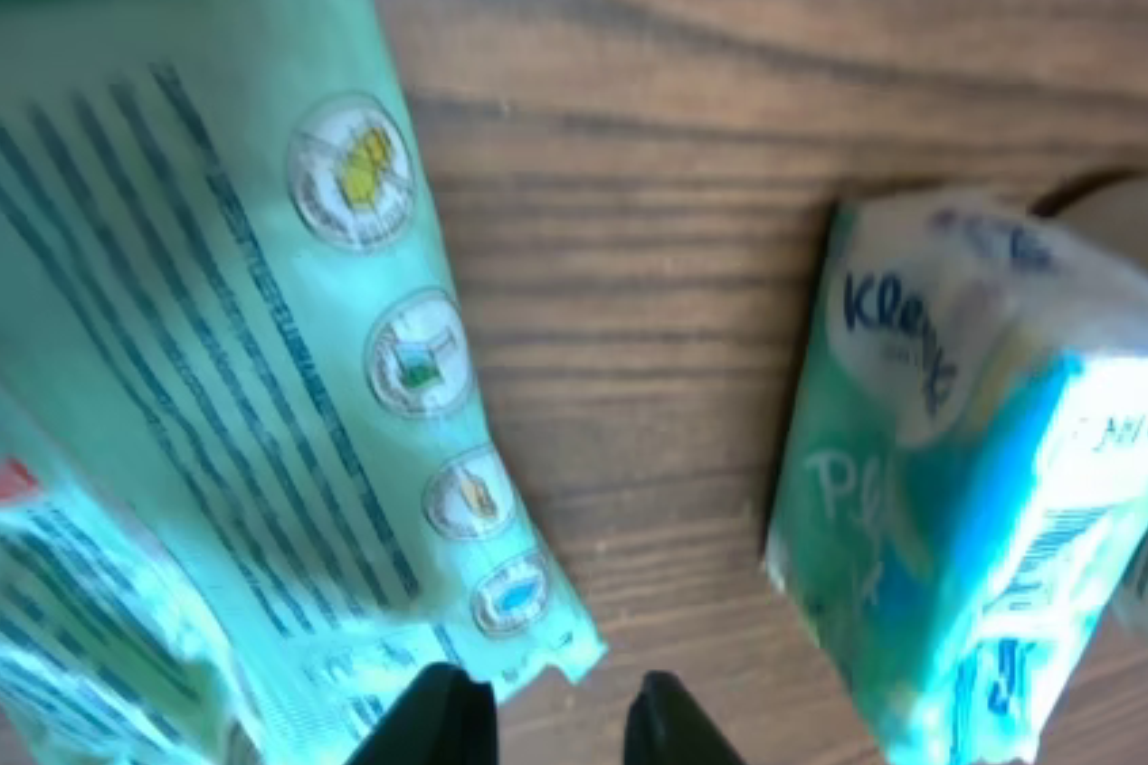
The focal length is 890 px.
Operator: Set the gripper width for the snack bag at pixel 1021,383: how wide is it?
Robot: I'd estimate 4.9 cm.
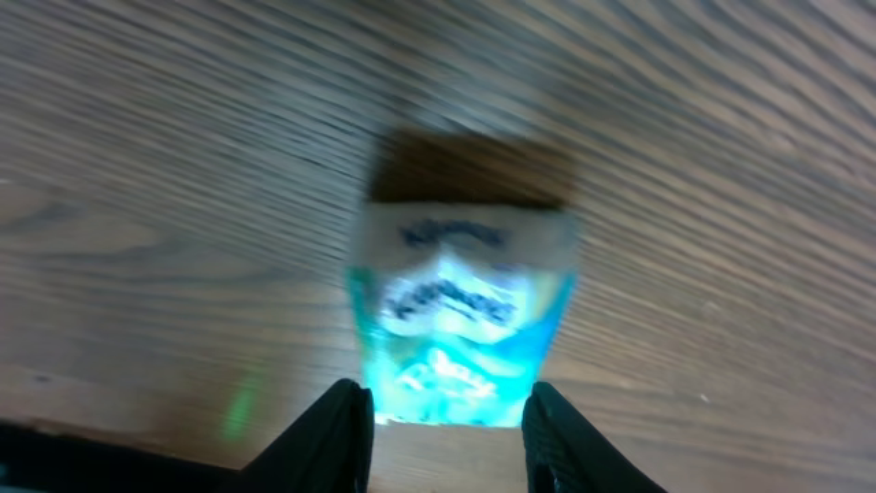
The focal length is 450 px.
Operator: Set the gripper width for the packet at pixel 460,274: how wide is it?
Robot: I'd estimate 4.7 cm.
